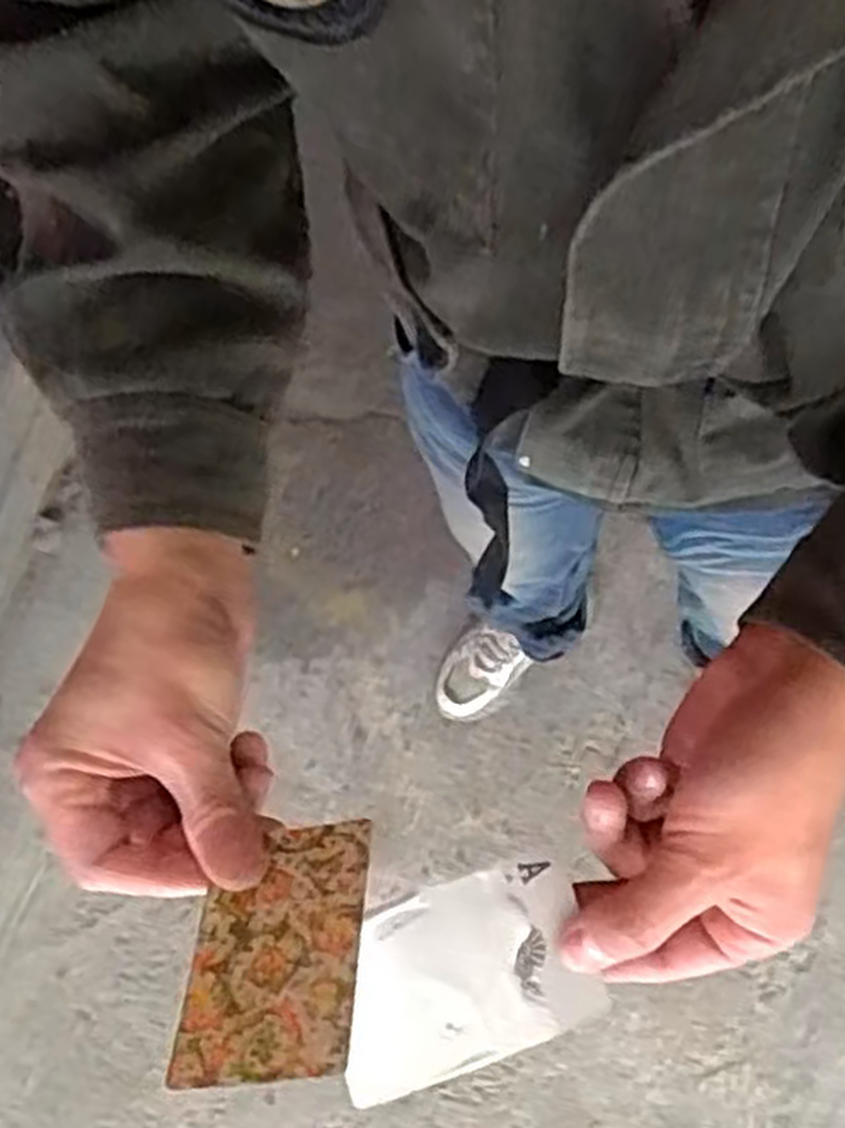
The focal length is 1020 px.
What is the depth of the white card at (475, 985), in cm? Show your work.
Edges: (344, 1079), (604, 984)
Physical span ~ 8.8 cm
Span in pixels = sqrt((604 - 344)**2 + (1079 - 984)**2) = 277 px
Distance = focal length * physical span / span in pixels = 1020 * 8.8 / 277 = 32.4 cm
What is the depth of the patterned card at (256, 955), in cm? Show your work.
Edges: (285, 826), (254, 1083)
Physical span ~ 8.3 cm
Span in pixels = sqrt((285 - 254)**2 + (1083 - 826)**2) = 259 px
Distance = focal length * physical span / span in pixels = 1020 * 8.3 / 259 = 32.7 cm
